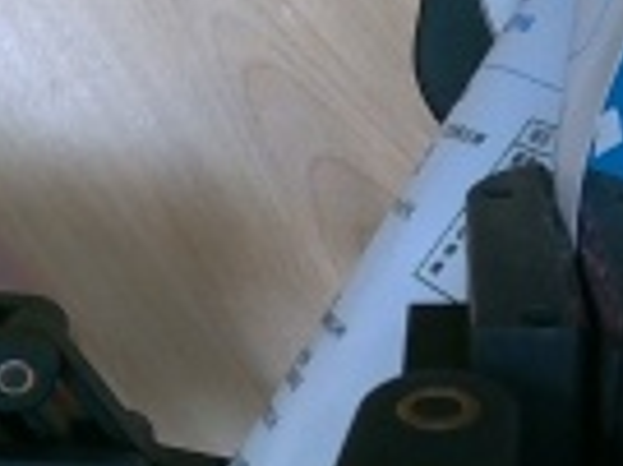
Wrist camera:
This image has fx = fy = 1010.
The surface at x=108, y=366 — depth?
~27.2 cm.
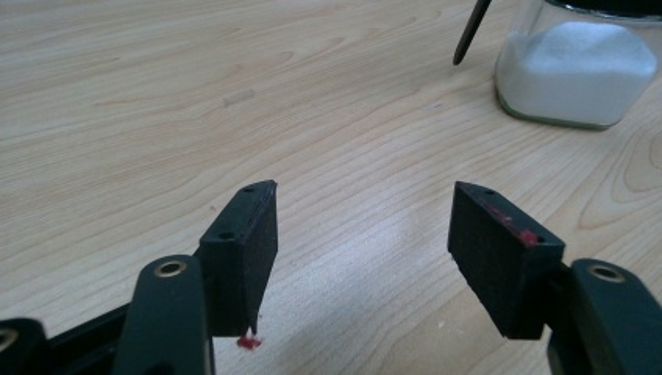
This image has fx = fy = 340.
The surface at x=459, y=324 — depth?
~12.6 cm.
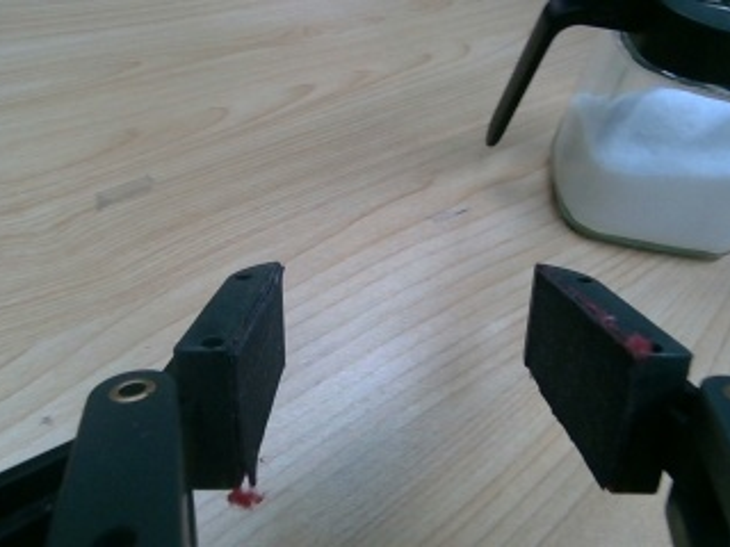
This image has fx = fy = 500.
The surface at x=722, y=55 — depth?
~13.8 cm.
